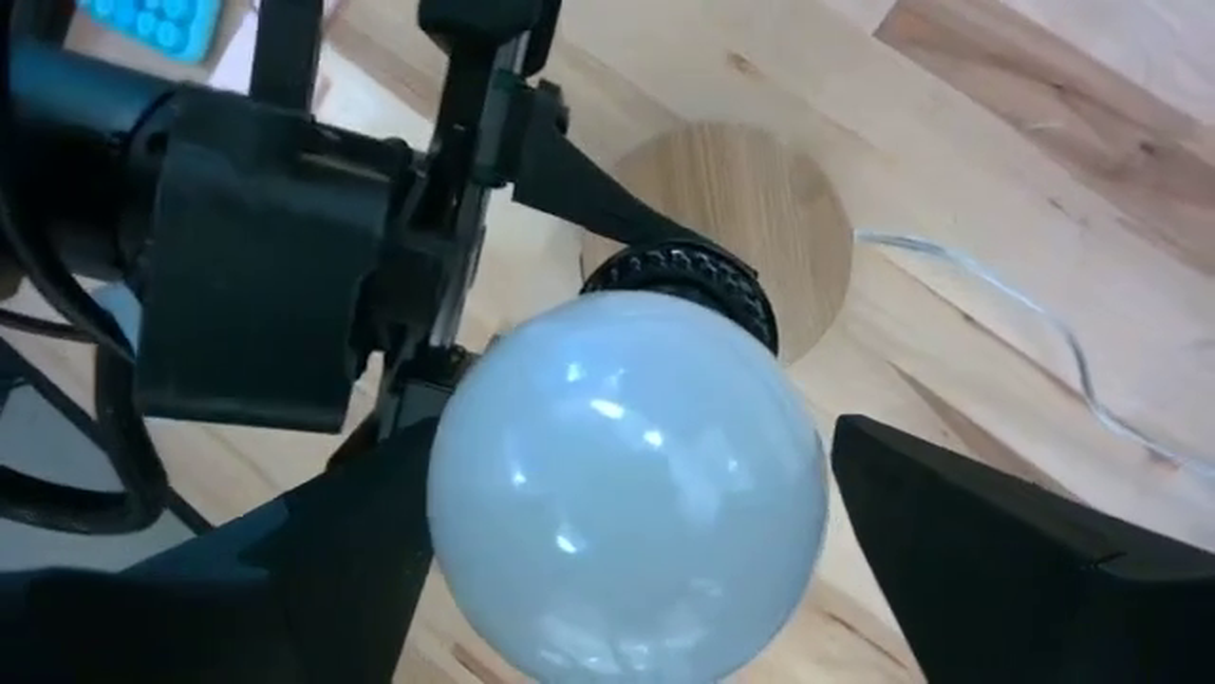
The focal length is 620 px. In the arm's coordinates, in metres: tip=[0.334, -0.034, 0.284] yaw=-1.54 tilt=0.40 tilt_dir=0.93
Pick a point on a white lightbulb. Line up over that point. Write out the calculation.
White lightbulb: at (627, 496)
Going straight down, the gripper lands at: (664, 447)
Gap right in the picture ≈ 0.002 m
Gap up in the picture ≈ 0.001 m
Picture right, in the arm's axes = (cos(yaw), sin(yaw)) = (cos(-1.54), sin(-1.54)) = (0.031, -1.000)
Picture up, in the arm's axes = (-sin(yaw), cos(yaw)) = (1.000, 0.031)
Move = gap right * picture right + gap up * picture up = 0.002 * (0.031, -1.000) + 0.001 * (1.000, 0.031) = (0.001, -0.002) m
Target = tip + move = (0.334, -0.034) + (0.001, -0.002) = (0.335, -0.036) m
Length of the move = sqrt(0.001^2 + (-0.002)^2) = 0.002 m
Already lined up (within 0.02 m)? 0.002 < 0.02, so yes
